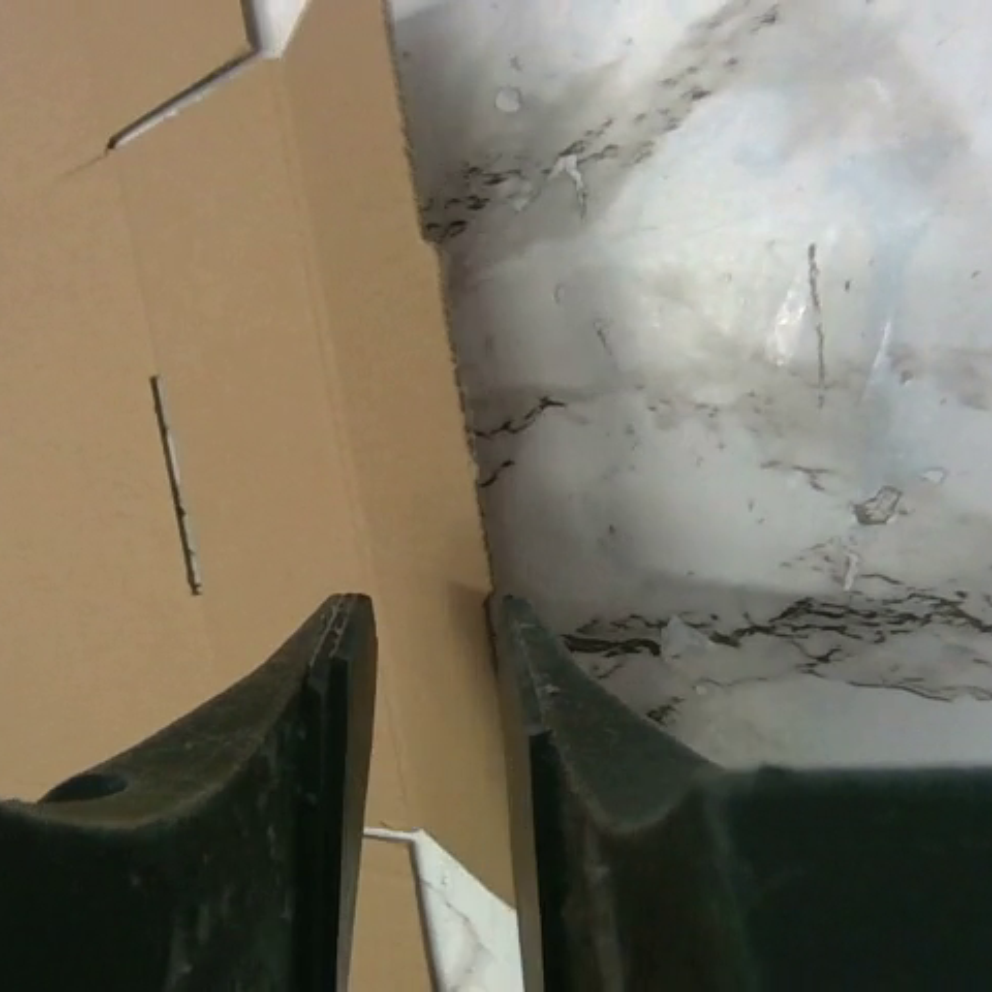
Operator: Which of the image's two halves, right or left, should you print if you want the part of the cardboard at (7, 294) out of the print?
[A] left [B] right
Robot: [B] right
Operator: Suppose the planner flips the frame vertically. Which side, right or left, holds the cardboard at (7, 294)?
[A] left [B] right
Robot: [A] left
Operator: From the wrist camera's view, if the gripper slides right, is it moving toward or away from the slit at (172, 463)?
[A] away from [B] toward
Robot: [A] away from
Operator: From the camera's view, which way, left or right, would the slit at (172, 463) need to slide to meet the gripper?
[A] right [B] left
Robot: [A] right
